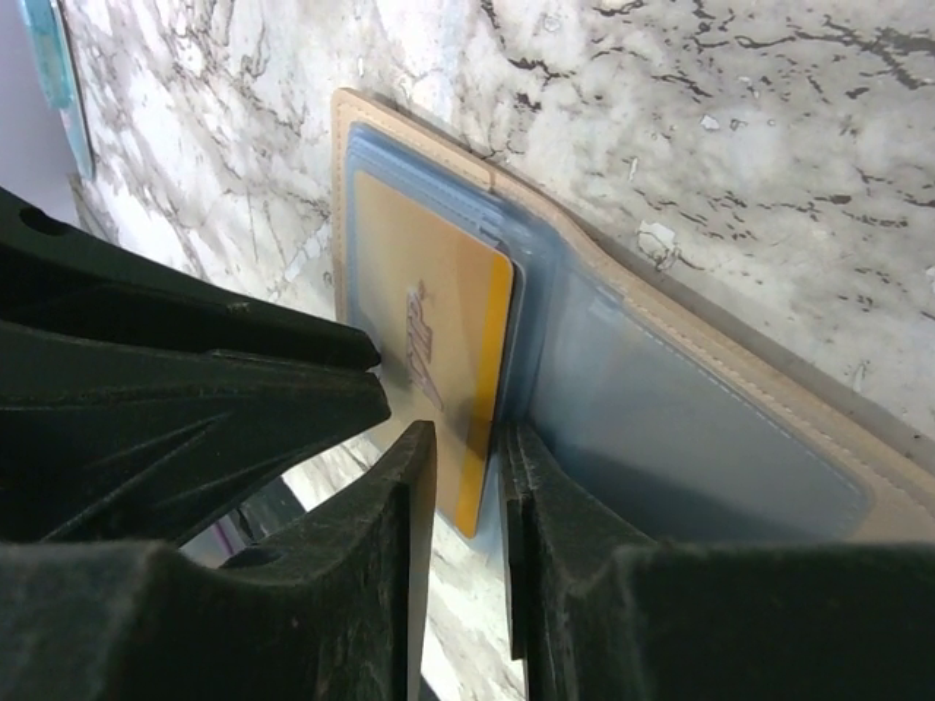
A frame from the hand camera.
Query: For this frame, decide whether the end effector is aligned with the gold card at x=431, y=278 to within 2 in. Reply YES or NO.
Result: YES
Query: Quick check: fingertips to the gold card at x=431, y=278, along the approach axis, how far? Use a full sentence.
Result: Counting only the direction the gripper points, the gold card at x=431, y=278 is ahead of the jaw tips by 2.7 cm.
